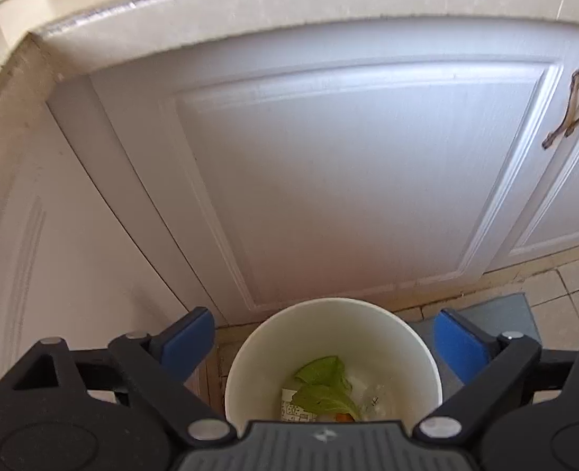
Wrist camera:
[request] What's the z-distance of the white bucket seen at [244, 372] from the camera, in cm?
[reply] 46cm
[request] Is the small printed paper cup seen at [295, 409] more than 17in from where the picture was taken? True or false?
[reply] true
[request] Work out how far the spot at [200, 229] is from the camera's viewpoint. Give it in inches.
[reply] 22in
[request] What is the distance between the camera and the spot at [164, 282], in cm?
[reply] 67cm
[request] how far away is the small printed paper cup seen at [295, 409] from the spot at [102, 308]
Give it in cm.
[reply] 35cm
